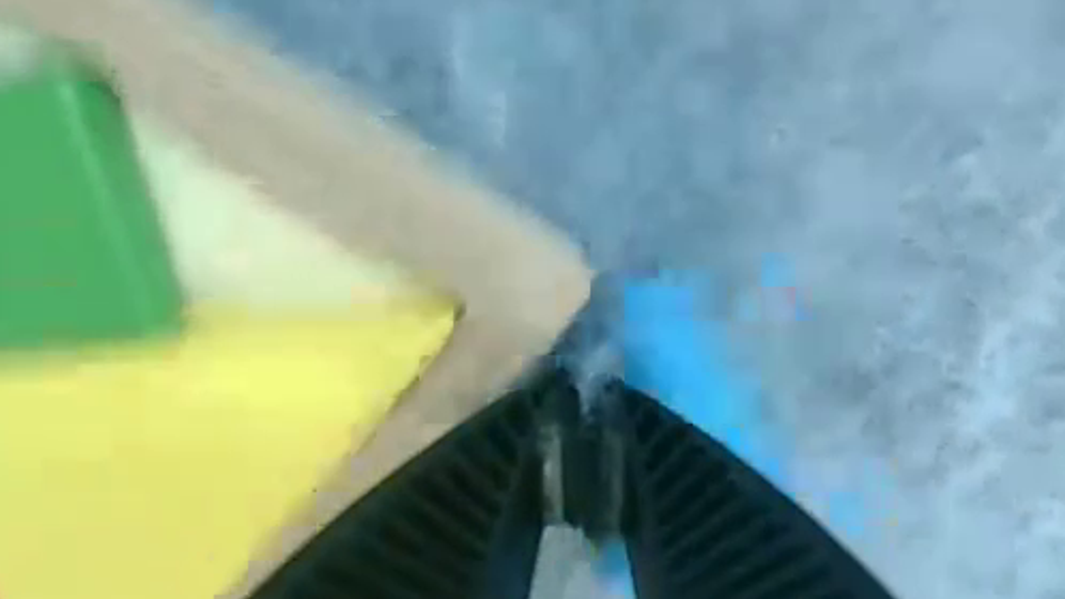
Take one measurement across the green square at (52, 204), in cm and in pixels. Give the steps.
True span ≈ 3.3 cm
Opposite edges: (44, 66), (62, 345)
Apparent span = sqrt((62 - 44)^2 + (345 - 66)^2) = 280 px
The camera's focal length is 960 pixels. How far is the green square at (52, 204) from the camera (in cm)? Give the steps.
Distance = focal length * true span / apparent span = 960 * 3.3 / 280 = 11.3 cm
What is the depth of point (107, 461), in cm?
11.8
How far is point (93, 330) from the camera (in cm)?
11.1
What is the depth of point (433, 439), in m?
0.118
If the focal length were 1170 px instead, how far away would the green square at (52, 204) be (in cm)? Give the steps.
Distance = focal length * true span / apparent span = 1170 * 3.3 / 280 = 13.8 cm
